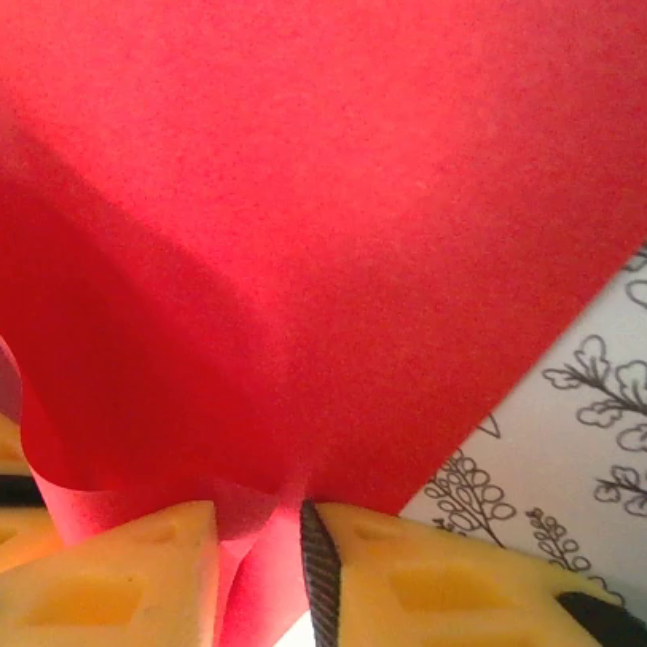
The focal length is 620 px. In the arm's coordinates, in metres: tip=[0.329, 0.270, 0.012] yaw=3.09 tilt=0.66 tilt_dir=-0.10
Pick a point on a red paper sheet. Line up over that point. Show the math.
Red paper sheet: at (287, 174)
Going straight down, the gripper lands at: (270, 526)
Error right in the image ≈ 0.002 m
Error up in the image ≈ 0.053 m
Image right, in the arm's axes = (cos(yaw), sin(yaw)) = (cos(3.09), sin(3.09)) = (-0.999, 0.052)
Image up, in the arm's axes = (-sin(yaw), cos(yaw)) = (-0.052, -0.999)
Move = error right · image right + error up · image up = 0.002 · (-0.999, 0.052) + 0.053 · (-0.052, -0.999) = (-0.005, -0.053) m
Goal = tip + move = (0.329, 0.270) + (-0.005, -0.053) = (0.324, 0.217) m
Distance to move = √((-0.005)² + (-0.053)²) = 0.053 m
Lined up before moving (within 0.02 m)? 0.053 ≥ 0.02, so no
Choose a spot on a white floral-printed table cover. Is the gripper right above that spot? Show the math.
White floral-printed table cover: at (617, 469)
Going straight down, the gripper lands at: (270, 526)
Error right in the image ≈ 0.042 m
Error up in the image ≈ 0.029 m
Image right, in the arm's axes = (cos(yaw), sin(yaw)) = (cos(3.09), sin(3.09)) = (-0.999, 0.052)
Image up, in the arm's axes = (-sin(yaw), cos(yaw)) = (-0.052, -0.999)
Move = error right · image right + error up · image up = 0.042 · (-0.999, 0.052) + 0.029 · (-0.052, -0.999) = (-0.043, -0.027) m
Goal = tip + move = (0.329, 0.270) + (-0.043, -0.027) = (0.286, 0.243) m
Distance to move = √((-0.043)² + (-0.027)²) = 0.051 m
Lined up (within 0.02 m)? 0.051 ≥ 0.02, so no
